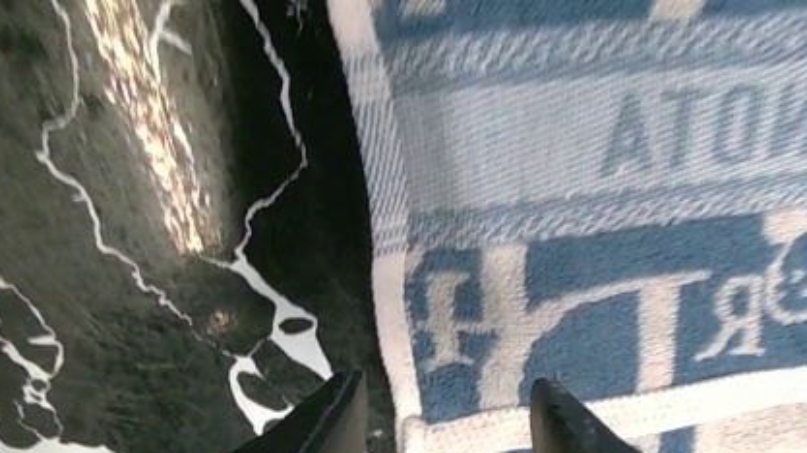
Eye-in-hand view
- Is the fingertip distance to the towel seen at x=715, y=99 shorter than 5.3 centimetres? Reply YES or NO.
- NO
